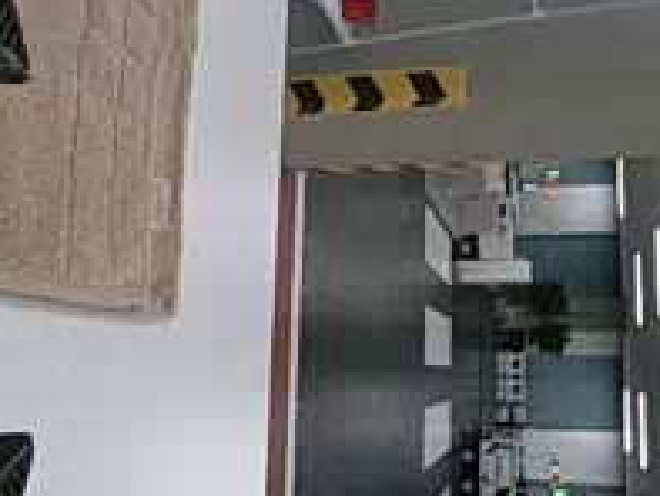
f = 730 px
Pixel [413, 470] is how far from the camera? 593.9 cm.
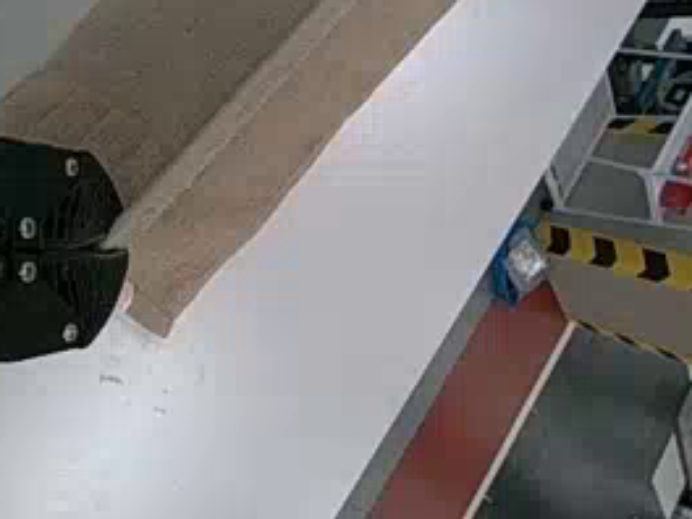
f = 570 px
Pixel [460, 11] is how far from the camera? 50.5 cm.
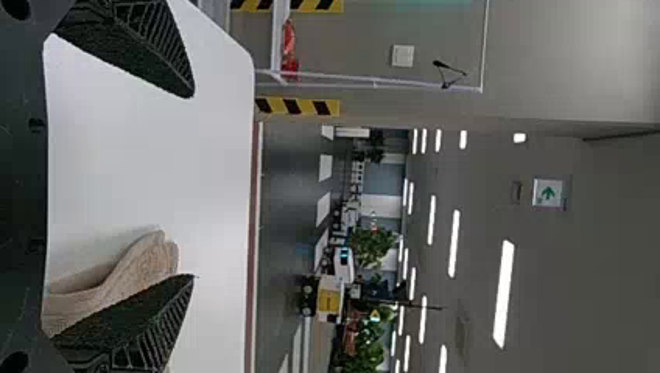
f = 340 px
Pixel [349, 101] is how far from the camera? 208.0 cm.
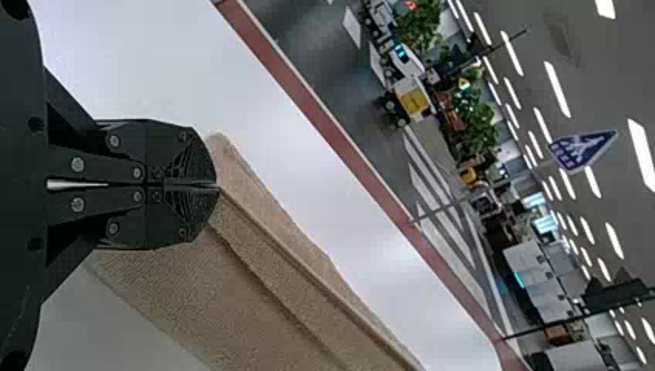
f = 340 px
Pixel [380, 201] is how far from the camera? 334.6 cm.
